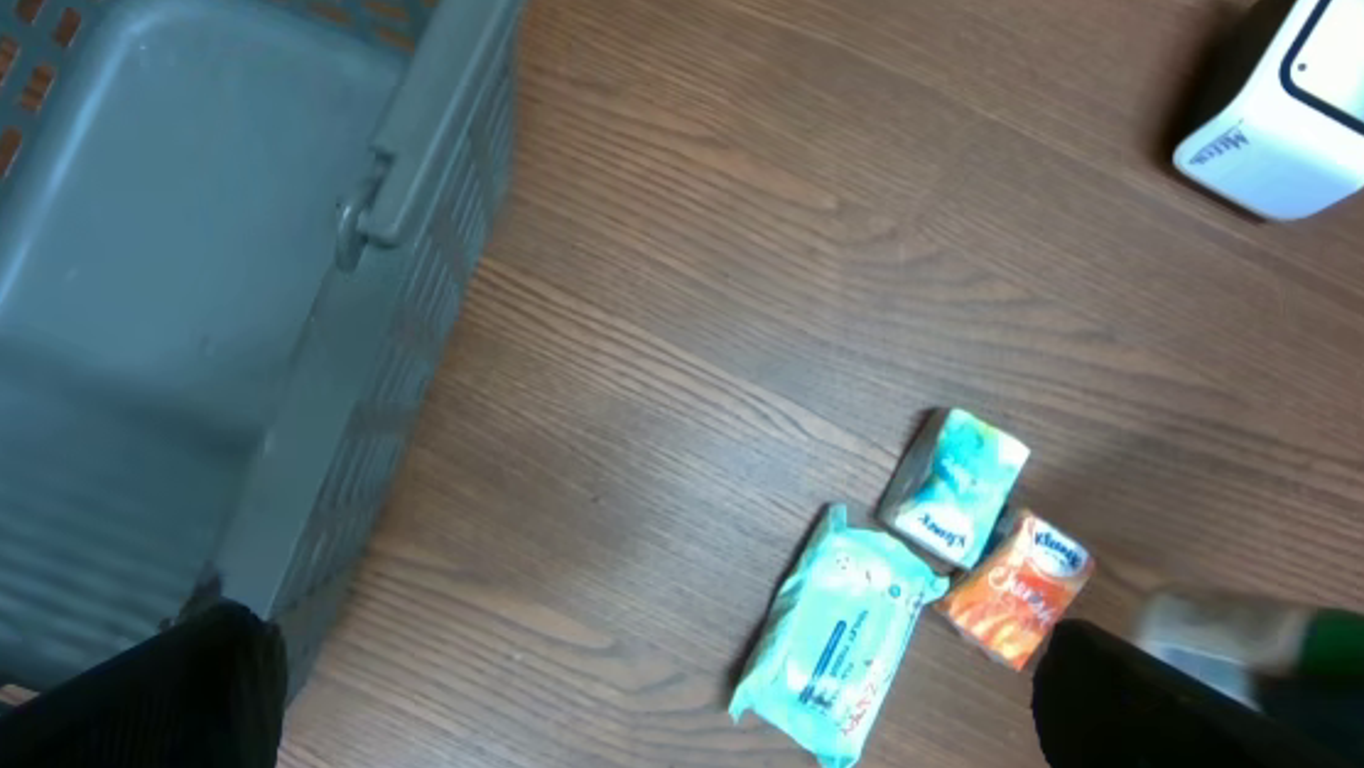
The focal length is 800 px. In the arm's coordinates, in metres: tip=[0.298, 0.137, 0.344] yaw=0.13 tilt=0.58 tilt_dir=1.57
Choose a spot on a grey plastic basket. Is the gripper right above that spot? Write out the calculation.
Grey plastic basket: pixel (190, 111)
Going straight down, the gripper lands at: (595, 508)
Error right in the image ≈ -0.222 m
Error up in the image ≈ 0.208 m
Image right, in the arm's axes = (cos(yaw), sin(yaw)) = (cos(0.13), sin(0.13)) = (0.992, 0.130)
Image up, in the arm's axes = (-sin(yaw), cos(yaw)) = (-0.130, 0.992)
Move = error right · image right + error up · image up = -0.222 · (0.992, 0.130) + 0.208 · (-0.130, 0.992) = (-0.247, 0.177) m
Target = tip + move = (0.298, 0.137) + (-0.247, 0.177) = (0.051, 0.314) m
Length of the move = √((-0.247)² + 0.177²) = 0.304 m
Lined up (within 0.02 m)? 0.304 ≥ 0.02, so no
